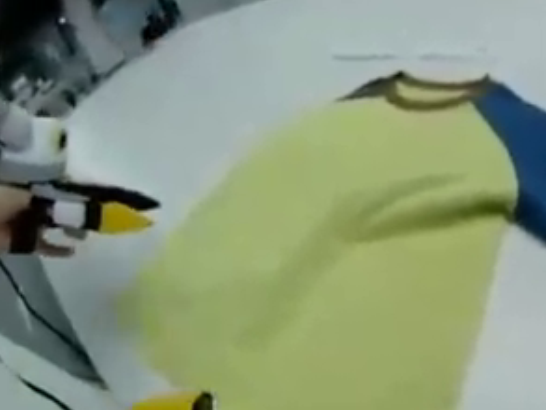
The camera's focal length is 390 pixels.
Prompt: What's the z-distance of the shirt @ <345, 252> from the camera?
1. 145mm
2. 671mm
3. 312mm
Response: 3.

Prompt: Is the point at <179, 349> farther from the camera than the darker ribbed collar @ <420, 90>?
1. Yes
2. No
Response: 2.

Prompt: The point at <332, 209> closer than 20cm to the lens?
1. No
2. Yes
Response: 1.

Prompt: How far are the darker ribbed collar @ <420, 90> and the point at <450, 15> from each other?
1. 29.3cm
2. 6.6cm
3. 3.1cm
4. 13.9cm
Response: 1.

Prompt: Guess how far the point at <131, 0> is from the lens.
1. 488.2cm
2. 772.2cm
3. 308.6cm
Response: 1.

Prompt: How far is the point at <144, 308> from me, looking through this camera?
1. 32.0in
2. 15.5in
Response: 2.

